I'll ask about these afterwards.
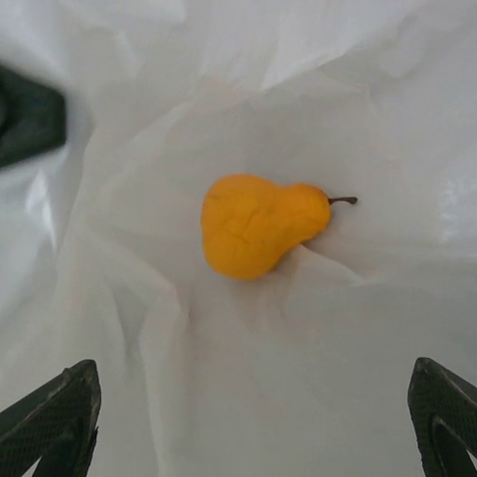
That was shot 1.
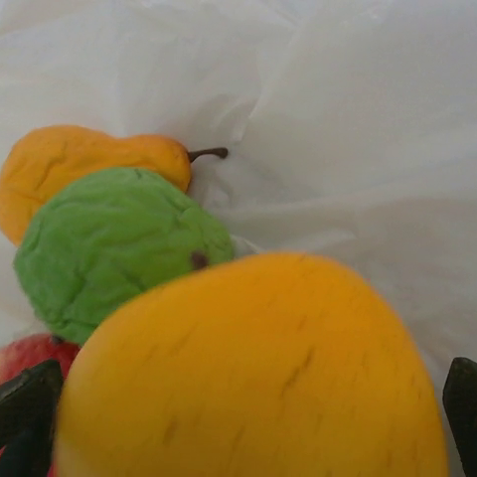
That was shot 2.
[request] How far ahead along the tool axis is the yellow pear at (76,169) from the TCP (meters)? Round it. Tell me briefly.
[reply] Approx. 0.06 meters.
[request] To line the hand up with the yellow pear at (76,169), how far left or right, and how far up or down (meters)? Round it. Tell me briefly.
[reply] You'd go 0.06 meters to the left and 0.04 meters up.
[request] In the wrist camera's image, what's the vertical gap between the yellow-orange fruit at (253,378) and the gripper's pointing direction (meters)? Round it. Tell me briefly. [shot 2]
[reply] About 0.02 meters up.
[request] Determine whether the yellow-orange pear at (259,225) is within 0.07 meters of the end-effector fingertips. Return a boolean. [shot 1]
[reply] False
